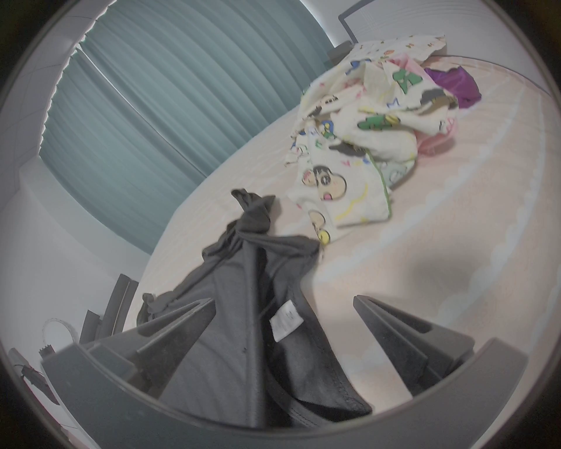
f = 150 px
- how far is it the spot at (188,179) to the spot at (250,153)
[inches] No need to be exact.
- About 43 inches
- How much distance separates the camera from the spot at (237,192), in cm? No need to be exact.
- About 23 centimetres
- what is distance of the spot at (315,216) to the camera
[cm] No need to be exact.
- About 16 centimetres
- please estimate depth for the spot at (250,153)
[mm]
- About 628 millimetres
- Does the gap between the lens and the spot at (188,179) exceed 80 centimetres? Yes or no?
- Yes
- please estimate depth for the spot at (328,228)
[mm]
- About 144 millimetres
